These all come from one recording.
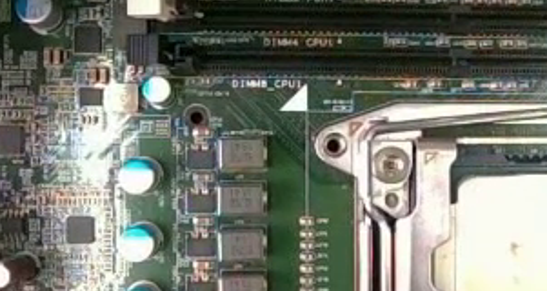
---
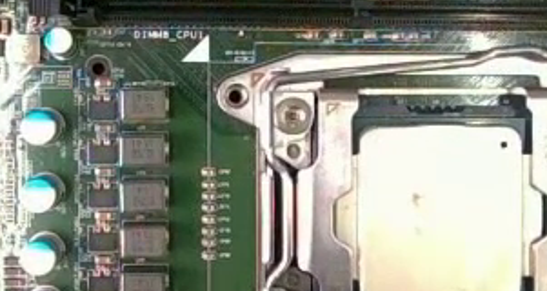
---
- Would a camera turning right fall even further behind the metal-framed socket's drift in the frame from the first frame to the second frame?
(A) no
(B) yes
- (B) yes
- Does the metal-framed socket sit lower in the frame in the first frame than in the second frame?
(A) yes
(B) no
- (A) yes
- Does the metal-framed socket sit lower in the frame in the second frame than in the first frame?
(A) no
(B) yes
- (A) no
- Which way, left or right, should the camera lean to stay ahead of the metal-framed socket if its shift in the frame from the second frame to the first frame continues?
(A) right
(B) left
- (A) right
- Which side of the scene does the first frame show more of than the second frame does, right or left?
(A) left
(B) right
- (A) left
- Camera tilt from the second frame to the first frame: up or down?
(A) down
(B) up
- (B) up
